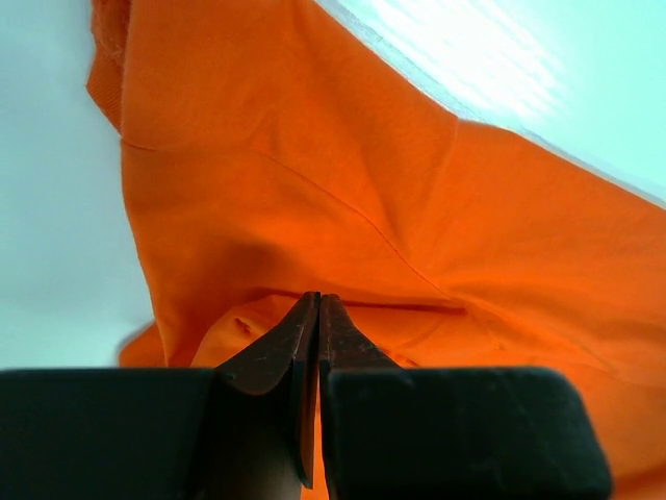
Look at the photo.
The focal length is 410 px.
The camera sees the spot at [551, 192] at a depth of 0.19 metres.
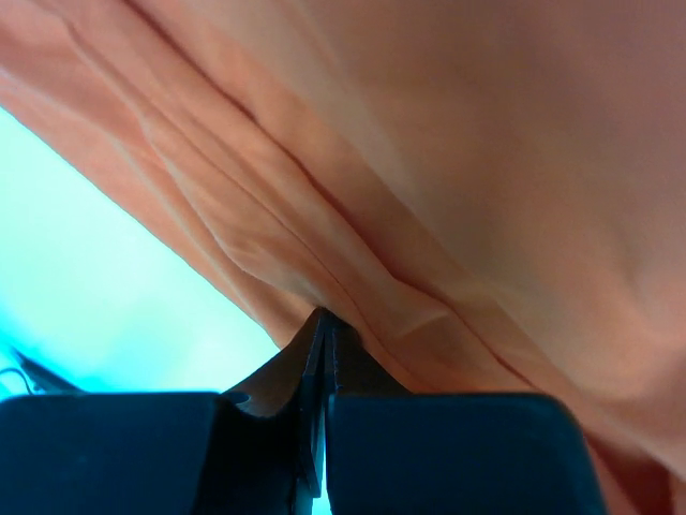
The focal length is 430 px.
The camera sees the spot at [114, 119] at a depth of 0.15 metres.
